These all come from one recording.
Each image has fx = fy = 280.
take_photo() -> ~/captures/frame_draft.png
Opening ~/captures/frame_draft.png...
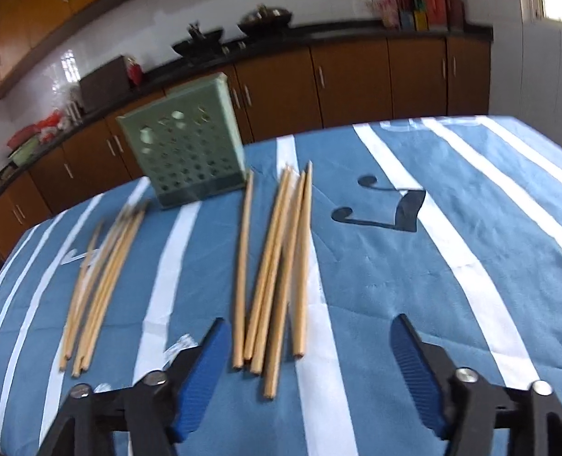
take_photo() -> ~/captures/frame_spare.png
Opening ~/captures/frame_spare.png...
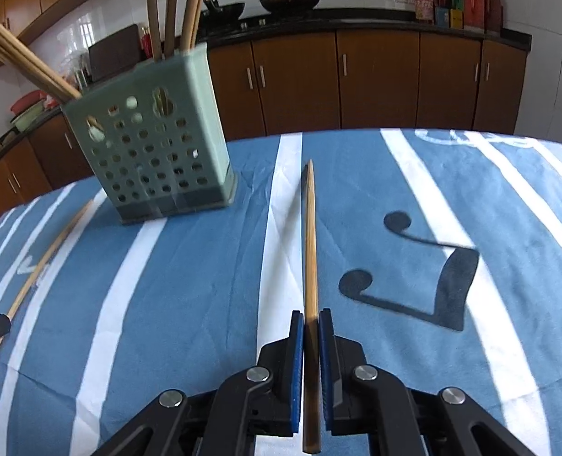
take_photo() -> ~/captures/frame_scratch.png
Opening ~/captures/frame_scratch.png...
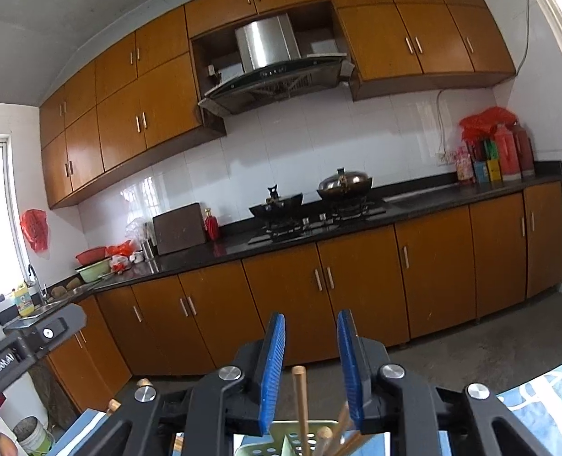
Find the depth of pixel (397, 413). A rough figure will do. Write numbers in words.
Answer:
six centimetres
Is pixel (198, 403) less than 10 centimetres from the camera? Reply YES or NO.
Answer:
YES
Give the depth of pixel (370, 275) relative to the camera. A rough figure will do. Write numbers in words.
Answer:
one hundred thirty-one centimetres
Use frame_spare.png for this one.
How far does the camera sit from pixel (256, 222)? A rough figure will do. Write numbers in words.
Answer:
twenty-four centimetres
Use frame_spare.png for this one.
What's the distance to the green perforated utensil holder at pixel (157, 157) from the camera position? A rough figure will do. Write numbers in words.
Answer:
twenty-two centimetres
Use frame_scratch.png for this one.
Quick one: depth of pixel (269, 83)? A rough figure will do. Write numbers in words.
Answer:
one hundred forty-two centimetres
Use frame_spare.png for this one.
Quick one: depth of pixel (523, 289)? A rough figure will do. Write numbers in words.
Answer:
fourteen centimetres
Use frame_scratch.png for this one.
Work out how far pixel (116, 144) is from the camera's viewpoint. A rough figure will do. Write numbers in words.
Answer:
one hundred sixty-two centimetres
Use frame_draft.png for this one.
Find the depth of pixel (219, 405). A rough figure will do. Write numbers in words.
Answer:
sixteen centimetres
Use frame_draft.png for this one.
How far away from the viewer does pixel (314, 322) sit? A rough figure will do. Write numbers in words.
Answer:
nineteen centimetres
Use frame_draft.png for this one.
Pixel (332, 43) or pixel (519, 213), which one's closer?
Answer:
pixel (519, 213)
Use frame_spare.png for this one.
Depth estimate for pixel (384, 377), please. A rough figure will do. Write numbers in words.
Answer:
seven centimetres
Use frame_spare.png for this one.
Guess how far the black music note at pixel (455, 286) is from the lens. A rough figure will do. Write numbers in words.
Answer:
sixteen centimetres
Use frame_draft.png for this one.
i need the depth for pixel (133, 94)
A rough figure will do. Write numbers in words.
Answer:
one hundred twenty-two centimetres
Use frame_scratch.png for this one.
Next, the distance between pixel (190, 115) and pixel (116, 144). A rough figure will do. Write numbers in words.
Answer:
fifty-nine centimetres
